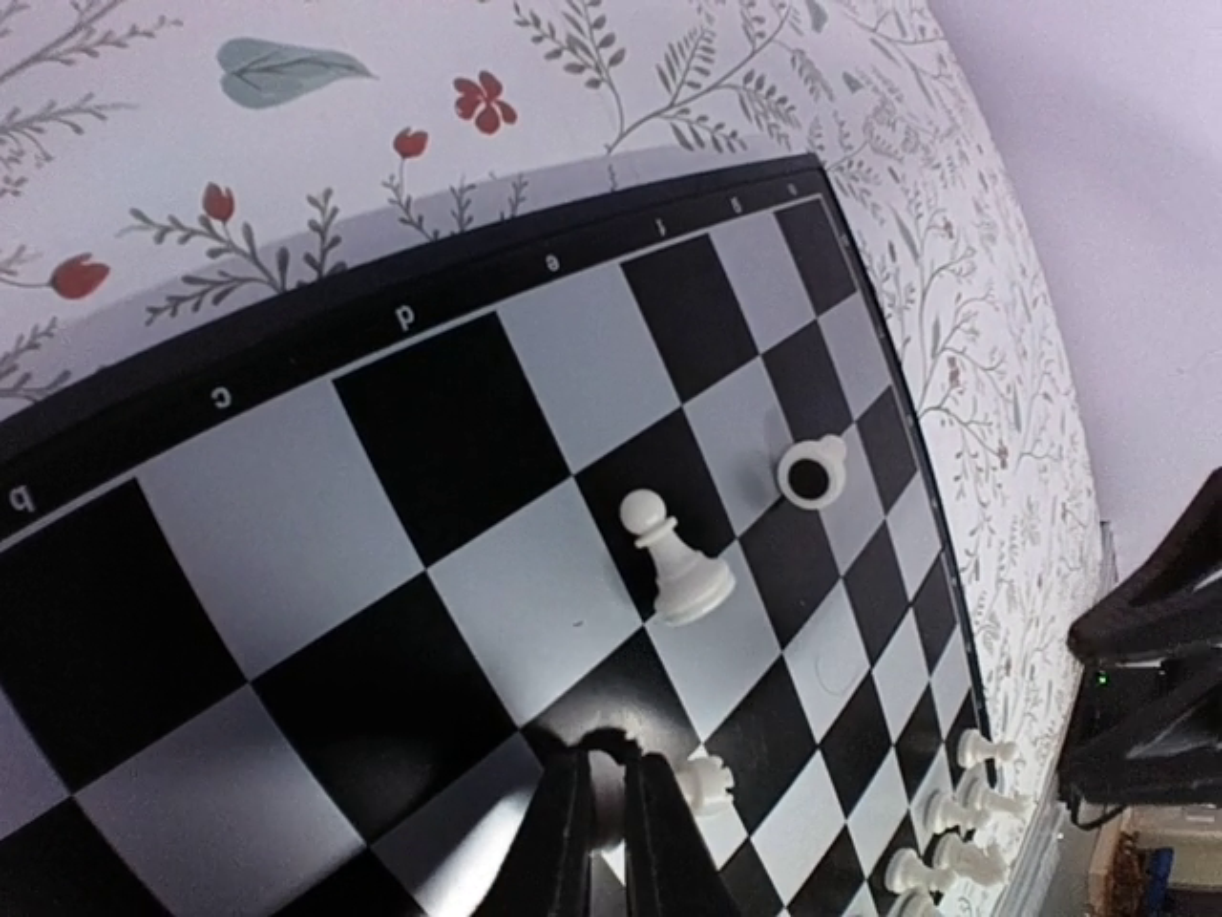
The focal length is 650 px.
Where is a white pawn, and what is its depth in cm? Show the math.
Pixel: (694, 581)
Edge pixels: (643, 490), (705, 613)
Span in the image = sqrt((705 - 643)^2 + (613 - 490)^2) = 138 px
Real span ≈ 2.4 cm
Depth = focal length * real span / span in the image = 650 * 2.4 / 138 = 11.3 cm
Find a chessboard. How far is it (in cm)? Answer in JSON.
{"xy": [325, 577], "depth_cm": 8.5}
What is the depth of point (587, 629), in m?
0.111
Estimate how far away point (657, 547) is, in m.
0.115
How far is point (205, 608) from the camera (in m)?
0.074
